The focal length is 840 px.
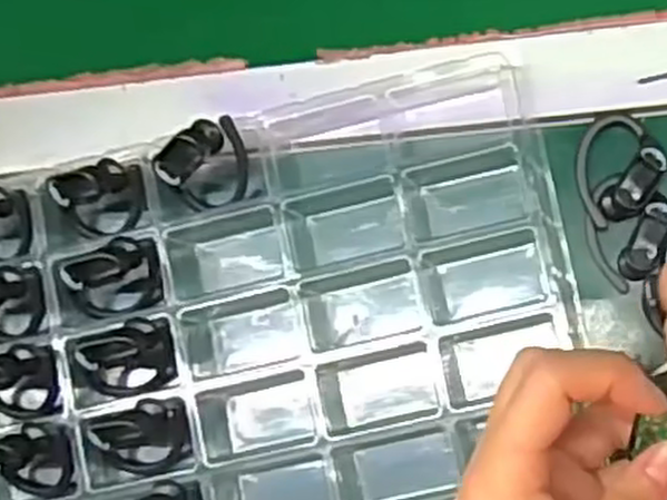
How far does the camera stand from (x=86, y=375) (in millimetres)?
427

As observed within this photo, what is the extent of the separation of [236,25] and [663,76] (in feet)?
1.475

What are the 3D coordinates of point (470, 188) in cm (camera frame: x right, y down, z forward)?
(6.5, -2.9, 39.7)

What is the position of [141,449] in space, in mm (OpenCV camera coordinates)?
(-90, 99, 447)

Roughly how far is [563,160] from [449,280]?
0.076m

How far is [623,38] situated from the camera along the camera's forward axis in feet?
1.240

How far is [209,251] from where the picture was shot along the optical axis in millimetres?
439

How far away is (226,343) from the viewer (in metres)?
0.433

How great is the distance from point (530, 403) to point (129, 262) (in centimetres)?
22.8

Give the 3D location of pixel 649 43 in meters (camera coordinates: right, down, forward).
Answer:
(0.144, -0.096, 0.373)

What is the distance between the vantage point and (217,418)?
16.58 inches

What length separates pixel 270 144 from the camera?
16.20 inches

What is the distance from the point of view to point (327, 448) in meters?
0.376

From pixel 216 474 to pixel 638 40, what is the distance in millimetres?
274

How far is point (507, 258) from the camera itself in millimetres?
382

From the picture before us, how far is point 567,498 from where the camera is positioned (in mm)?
267
